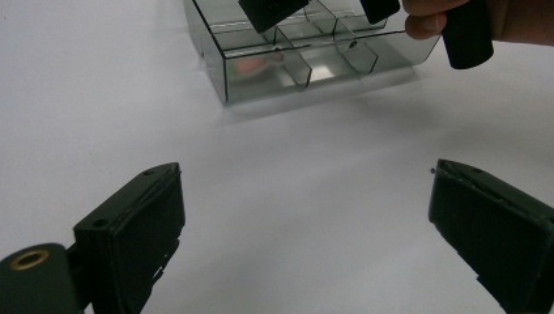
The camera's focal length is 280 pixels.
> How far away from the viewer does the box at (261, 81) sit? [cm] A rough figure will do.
around 19cm
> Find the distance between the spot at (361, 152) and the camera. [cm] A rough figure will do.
around 19cm
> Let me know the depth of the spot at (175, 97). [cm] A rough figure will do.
around 21cm
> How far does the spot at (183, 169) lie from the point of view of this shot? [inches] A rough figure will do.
around 7in
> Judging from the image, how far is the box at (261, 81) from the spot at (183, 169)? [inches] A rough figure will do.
around 3in
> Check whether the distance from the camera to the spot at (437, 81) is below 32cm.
yes
